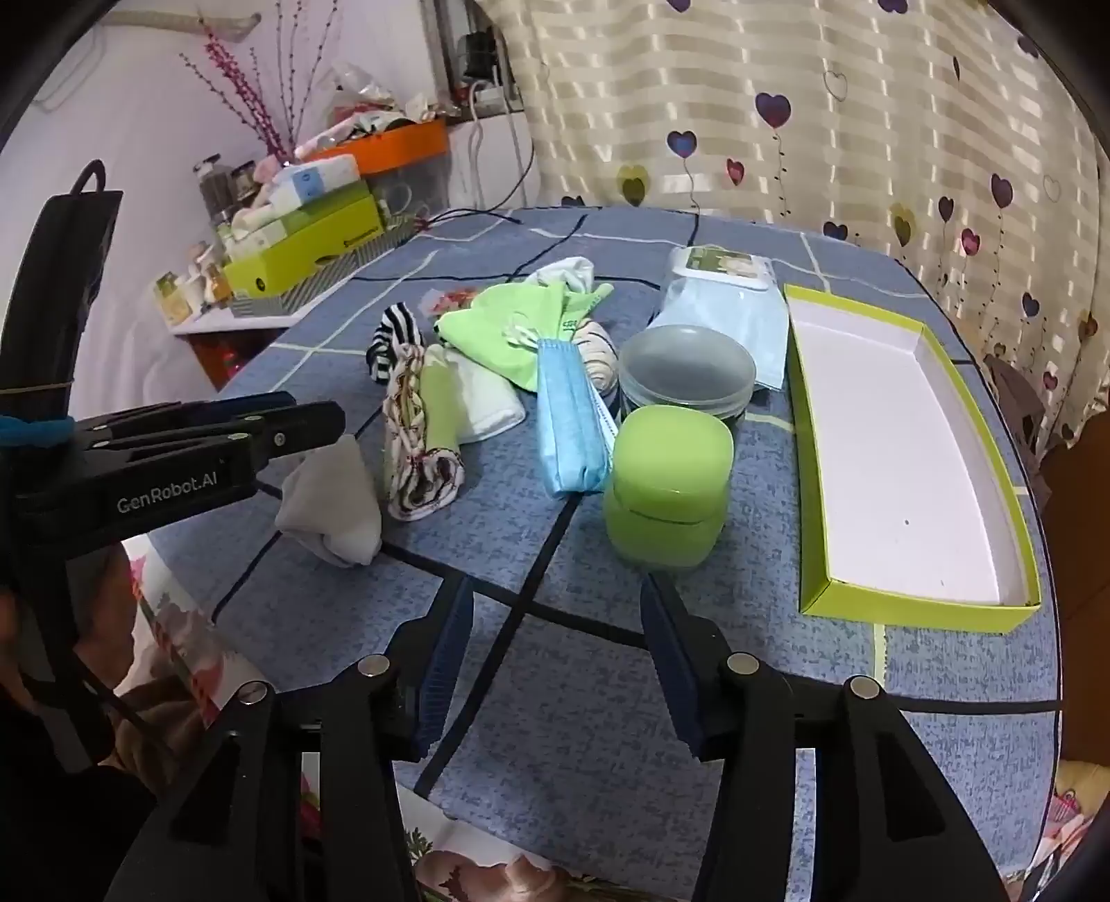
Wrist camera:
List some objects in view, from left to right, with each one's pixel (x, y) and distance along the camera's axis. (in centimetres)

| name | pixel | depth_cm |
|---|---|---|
| yellow-green box | [279, 267] | 50.4 |
| white cloth | [329, 506] | 18.5 |
| orange plastic container | [397, 148] | 57.0 |
| black white striped cloth | [397, 327] | 28.1 |
| patterned rolled cloth | [425, 472] | 20.7 |
| green cloth | [439, 388] | 23.9 |
| green cloth | [479, 332] | 26.8 |
| white cloth | [492, 406] | 25.9 |
| blue face mask | [575, 446] | 20.2 |
| white cloth | [576, 273] | 32.0 |
| patterned rolled cloth | [597, 351] | 24.9 |
| green plastic jar | [665, 500] | 15.3 |
| gray plastic bowl | [703, 369] | 19.6 |
| wet wipes pack | [737, 295] | 22.9 |

